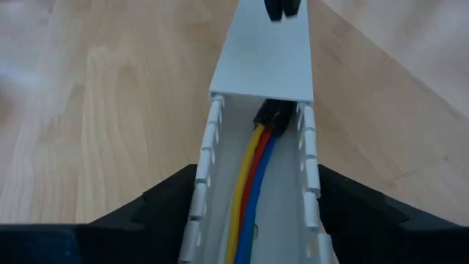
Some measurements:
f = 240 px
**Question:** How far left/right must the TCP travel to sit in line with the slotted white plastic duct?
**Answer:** right 0.3 centimetres

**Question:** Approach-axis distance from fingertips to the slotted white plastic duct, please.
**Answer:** approximately 2.7 centimetres

